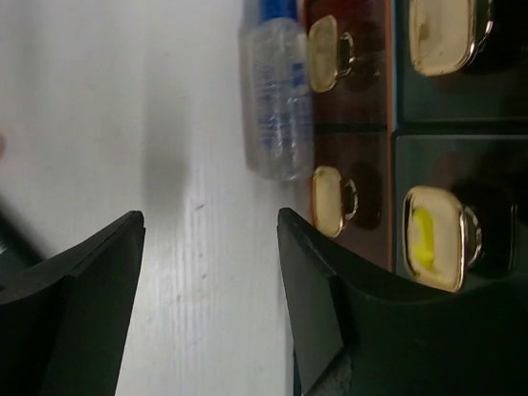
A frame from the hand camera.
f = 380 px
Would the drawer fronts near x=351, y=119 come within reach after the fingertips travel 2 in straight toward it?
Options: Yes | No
No
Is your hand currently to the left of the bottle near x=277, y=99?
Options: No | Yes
Yes
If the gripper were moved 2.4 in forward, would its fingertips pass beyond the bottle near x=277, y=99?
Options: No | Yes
No
